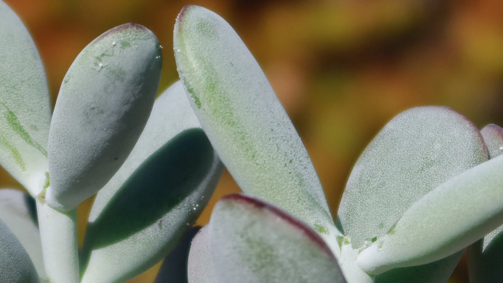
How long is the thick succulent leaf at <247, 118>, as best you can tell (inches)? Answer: 1.3 in.
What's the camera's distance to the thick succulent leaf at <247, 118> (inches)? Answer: 5.4 in.
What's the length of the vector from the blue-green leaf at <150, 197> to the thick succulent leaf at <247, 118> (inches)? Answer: 1.1 in.
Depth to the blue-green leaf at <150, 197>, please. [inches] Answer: 6.3 in.
